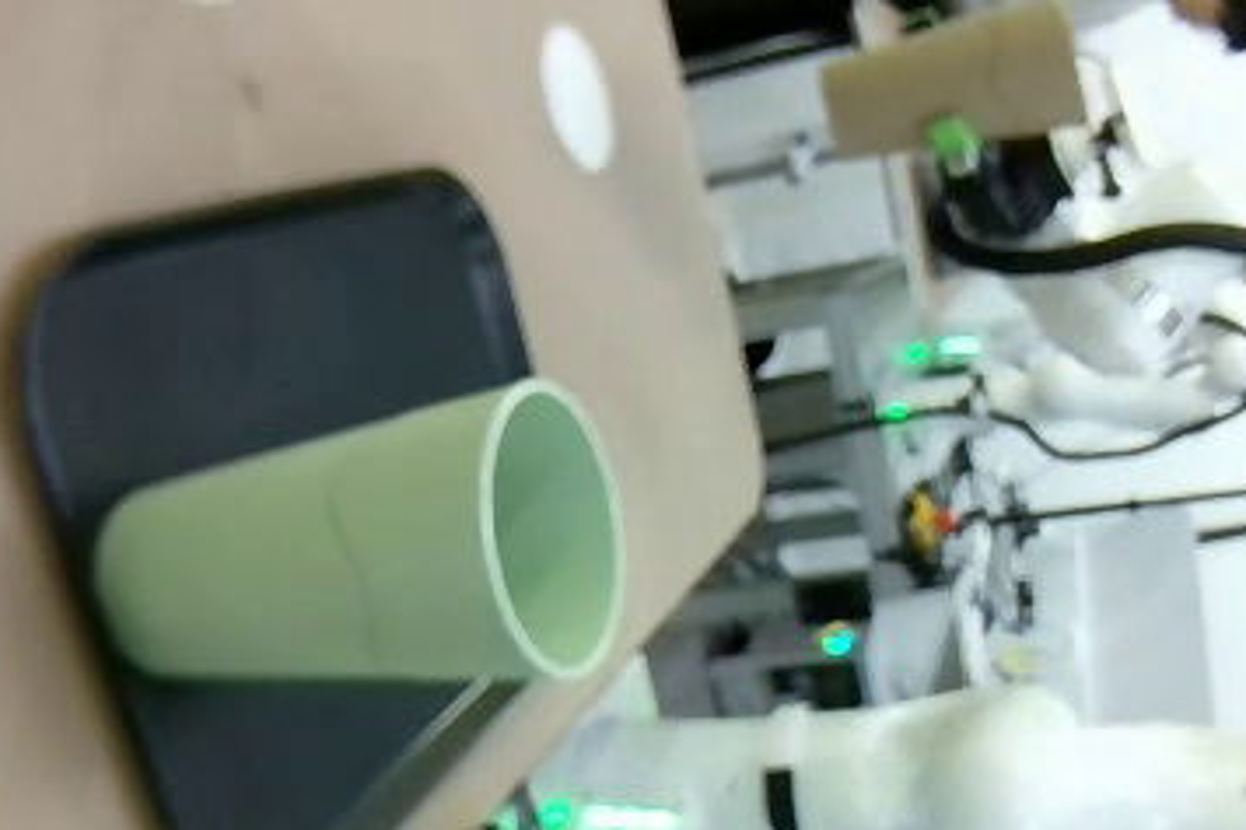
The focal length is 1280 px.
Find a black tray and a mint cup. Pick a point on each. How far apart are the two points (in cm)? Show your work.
Black tray: at (218, 334), depth ~ 46.6 cm
Mint cup: at (442, 541), depth ~ 33.0 cm
Offset in the image plane ~ 13.7 cm
Depth offset = 46.6 - 33.0 = 13.6 cm
Distance = sqrt(offset in the image plane**2 + depth offset**2) = sqrt(13.7**2 + 13.6**2) = 19.3 cm
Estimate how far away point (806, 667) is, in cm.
312.3
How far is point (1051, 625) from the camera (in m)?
2.50
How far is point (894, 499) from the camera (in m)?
2.24
